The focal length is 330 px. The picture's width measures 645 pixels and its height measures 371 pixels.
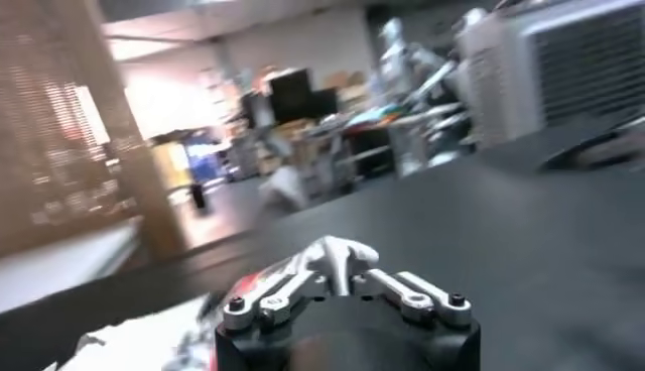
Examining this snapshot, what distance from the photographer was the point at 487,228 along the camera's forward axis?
1.289ft

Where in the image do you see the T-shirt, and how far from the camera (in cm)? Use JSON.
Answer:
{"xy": [131, 338], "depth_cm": 32.9}

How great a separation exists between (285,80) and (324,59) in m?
4.922

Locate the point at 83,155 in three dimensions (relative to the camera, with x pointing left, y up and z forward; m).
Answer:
(0.862, 0.112, 1.176)

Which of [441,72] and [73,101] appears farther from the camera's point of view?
[441,72]

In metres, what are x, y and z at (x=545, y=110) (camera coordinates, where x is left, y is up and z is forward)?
(-0.833, 0.287, 1.231)

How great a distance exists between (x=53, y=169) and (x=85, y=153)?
0.367 feet

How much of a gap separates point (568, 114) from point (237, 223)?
3213 mm

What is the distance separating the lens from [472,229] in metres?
0.400

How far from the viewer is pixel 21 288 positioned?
0.654 metres

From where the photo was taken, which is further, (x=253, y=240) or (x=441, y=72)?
(x=441, y=72)

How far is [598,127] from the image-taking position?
2.171 feet

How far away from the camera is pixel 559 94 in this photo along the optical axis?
1220mm

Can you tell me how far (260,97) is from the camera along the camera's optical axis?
3125 millimetres

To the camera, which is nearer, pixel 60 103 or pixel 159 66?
pixel 60 103

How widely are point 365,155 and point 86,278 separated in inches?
147.06

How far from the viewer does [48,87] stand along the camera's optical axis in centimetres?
111.6

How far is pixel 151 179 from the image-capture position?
3.266 feet
